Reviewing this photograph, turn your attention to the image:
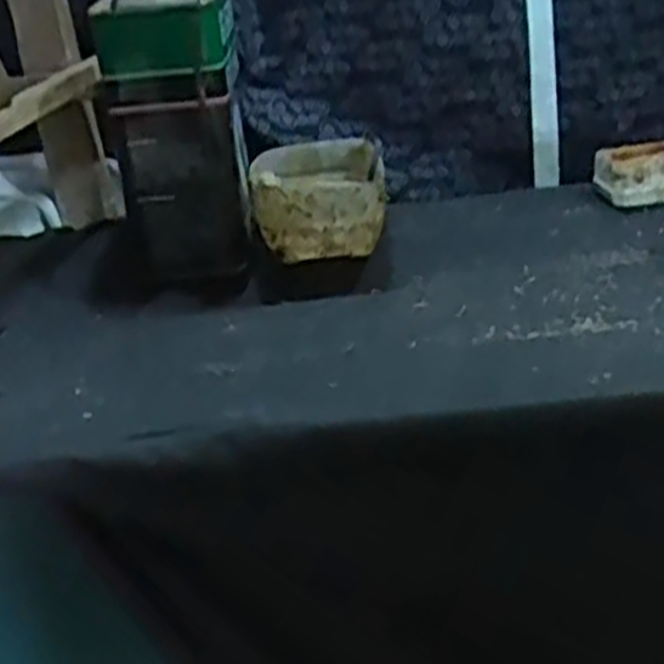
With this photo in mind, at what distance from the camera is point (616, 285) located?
0.753 metres

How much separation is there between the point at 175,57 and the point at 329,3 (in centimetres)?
37.5

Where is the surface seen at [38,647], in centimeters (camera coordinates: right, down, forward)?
(-22.7, 24.4, 73.1)

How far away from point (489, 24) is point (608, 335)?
21.78 inches

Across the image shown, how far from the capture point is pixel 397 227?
35.53 inches

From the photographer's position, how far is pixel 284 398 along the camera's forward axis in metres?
0.625

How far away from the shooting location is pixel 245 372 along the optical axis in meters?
0.677

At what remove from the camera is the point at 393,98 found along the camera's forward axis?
1.124 metres

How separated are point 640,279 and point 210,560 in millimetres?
403

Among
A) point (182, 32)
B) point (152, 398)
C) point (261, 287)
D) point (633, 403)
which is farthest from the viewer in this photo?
point (261, 287)

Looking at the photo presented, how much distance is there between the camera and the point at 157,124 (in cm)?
80.8

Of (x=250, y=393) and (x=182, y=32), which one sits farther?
(x=182, y=32)

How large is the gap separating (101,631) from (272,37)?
702 mm

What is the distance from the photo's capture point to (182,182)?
2.748 feet

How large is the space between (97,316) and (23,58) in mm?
409

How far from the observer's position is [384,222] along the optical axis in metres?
0.882

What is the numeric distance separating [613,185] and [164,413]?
513mm

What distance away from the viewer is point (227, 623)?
28.71 inches

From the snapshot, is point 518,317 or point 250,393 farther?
point 518,317

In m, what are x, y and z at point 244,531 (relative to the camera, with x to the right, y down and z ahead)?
(-0.062, 0.142, 0.680)

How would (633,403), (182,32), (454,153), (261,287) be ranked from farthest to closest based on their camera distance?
(454,153) > (261,287) > (182,32) > (633,403)

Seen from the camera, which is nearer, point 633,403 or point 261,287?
point 633,403

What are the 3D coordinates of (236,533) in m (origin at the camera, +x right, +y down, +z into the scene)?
(-0.068, 0.144, 0.678)
